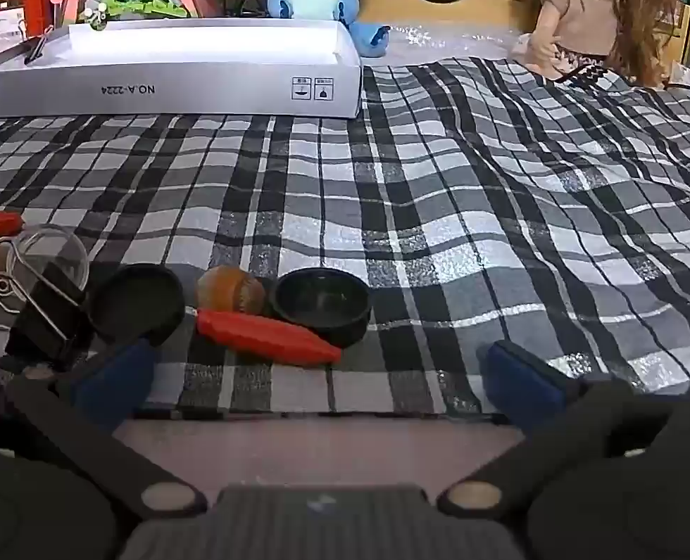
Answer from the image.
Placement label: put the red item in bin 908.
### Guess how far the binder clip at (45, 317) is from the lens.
About 0.145 meters.

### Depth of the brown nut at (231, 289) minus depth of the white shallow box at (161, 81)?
About -0.134 meters.

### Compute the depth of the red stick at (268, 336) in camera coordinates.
About 0.153 meters.

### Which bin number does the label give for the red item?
The label says the red item goes in bin 908.

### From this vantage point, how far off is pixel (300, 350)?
About 0.153 meters.

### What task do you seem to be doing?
I seem to be about to pick up one of the small items lying on the cloth, though it isn't clear which.

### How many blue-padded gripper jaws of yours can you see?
Two

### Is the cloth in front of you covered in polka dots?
No, it's plaid.

